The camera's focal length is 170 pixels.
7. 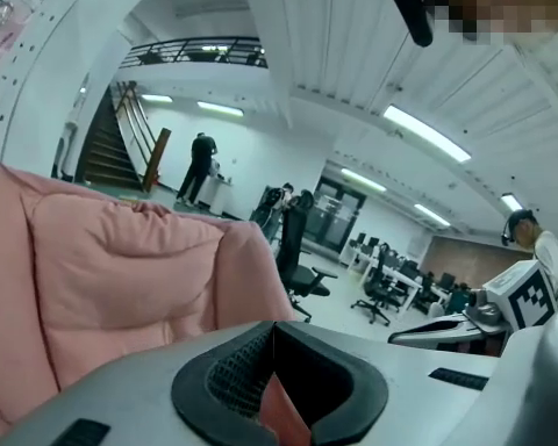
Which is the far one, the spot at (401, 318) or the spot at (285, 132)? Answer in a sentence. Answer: Between the spot at (285, 132) and the spot at (401, 318), the one that lies farther from the camera is the spot at (285, 132).
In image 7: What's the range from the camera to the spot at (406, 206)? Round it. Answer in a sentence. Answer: The spot at (406, 206) appears at a camera distance of 4.1 m.
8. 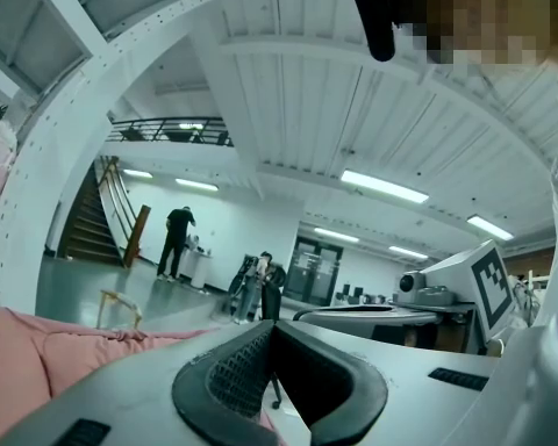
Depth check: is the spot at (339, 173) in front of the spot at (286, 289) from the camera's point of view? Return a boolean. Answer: True
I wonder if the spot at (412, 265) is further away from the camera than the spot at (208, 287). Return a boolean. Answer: True
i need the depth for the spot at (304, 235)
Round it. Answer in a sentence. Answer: The spot at (304, 235) appears at a camera distance of 4.9 m.
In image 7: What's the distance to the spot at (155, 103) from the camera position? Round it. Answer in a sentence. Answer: Along the camera's viewing axis, the spot at (155, 103) is 3.9 m out.
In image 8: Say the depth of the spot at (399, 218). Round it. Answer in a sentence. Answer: The depth of the spot at (399, 218) is 3.5 m.
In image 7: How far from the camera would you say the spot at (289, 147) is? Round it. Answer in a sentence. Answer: In camera coordinates, the spot at (289, 147) has a depth of 3.7 m.
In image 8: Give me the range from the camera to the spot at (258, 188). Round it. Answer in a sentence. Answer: Along the camera's viewing axis, the spot at (258, 188) is 3.7 m out.
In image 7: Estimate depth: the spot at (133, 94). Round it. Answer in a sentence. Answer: Measured from the camera, the spot at (133, 94) is 3.0 m away.
